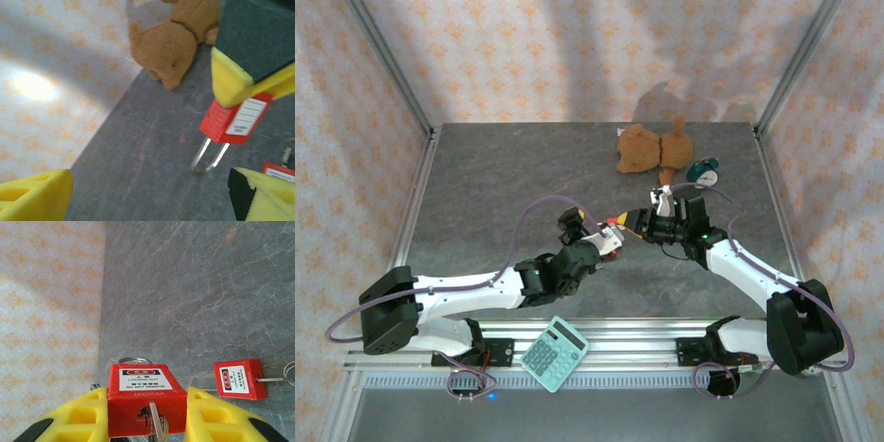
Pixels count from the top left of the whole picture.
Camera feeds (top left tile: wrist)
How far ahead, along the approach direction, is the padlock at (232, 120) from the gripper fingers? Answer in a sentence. Ignoring sideways offset, the padlock at (232, 120) is ahead of the fingertips along the approach axis by 4.4 centimetres.
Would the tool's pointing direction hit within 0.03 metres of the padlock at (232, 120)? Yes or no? No
